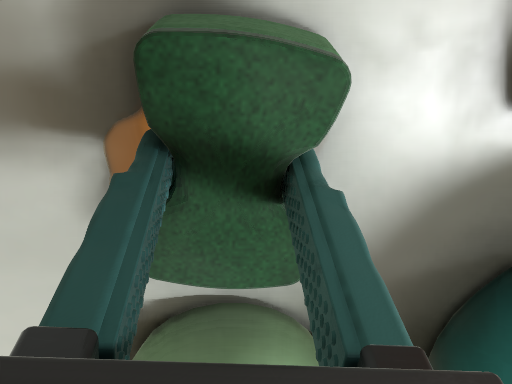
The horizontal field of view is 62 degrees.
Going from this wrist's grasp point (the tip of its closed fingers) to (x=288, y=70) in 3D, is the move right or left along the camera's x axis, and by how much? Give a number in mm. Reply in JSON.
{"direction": "right", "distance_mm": 20}

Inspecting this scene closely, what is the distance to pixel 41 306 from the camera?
0.695ft

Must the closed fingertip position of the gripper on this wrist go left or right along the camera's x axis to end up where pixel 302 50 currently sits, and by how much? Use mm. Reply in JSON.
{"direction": "right", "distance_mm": 24}

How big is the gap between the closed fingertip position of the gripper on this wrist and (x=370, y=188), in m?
0.066

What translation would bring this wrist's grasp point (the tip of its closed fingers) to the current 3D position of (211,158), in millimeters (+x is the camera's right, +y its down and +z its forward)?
(-4, 4, -27)

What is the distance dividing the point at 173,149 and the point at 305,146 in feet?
0.143

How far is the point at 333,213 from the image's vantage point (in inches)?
4.75

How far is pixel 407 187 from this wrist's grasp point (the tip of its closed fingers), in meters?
0.082

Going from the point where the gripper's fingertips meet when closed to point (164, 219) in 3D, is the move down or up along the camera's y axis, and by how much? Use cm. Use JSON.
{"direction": "down", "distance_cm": 2.5}

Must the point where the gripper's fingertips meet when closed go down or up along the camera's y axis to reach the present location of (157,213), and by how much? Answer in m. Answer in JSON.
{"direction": "down", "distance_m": 0.021}

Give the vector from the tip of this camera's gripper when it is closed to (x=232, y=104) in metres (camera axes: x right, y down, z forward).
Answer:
(0.003, -0.012, -0.036)

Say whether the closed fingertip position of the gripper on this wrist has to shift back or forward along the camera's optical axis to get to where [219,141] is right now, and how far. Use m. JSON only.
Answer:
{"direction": "back", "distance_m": 0.030}

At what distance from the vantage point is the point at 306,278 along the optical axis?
0.370ft

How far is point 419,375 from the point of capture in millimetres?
64

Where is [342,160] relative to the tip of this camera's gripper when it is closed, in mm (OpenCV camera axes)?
(47, 1, 13)

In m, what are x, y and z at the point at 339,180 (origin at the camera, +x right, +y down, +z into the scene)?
(0.036, -0.005, 0.186)

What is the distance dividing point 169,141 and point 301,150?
44 millimetres

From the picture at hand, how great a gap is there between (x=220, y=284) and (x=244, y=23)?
0.096 meters

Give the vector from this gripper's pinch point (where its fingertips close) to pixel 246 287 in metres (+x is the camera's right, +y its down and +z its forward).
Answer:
(0.007, 0.053, 0.002)

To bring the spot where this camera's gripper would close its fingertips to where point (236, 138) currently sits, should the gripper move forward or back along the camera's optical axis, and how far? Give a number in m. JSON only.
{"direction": "back", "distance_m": 0.030}
